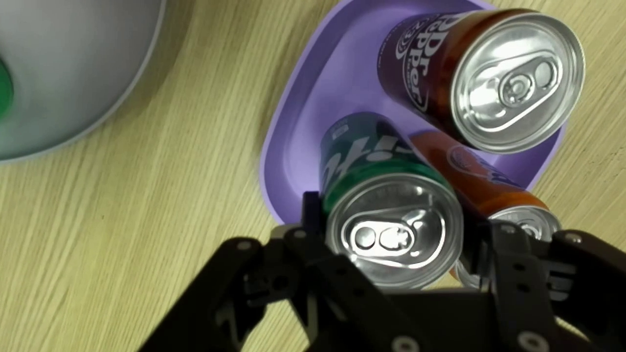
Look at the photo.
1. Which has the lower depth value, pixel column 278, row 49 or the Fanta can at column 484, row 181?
The Fanta can at column 484, row 181
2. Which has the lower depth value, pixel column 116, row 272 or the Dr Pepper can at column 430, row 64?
The Dr Pepper can at column 430, row 64
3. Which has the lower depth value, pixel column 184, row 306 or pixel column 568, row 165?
Pixel column 184, row 306
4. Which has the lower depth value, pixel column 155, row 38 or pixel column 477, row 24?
Pixel column 477, row 24
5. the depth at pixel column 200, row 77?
About 0.231 meters
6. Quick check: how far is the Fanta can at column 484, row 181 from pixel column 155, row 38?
About 0.201 meters
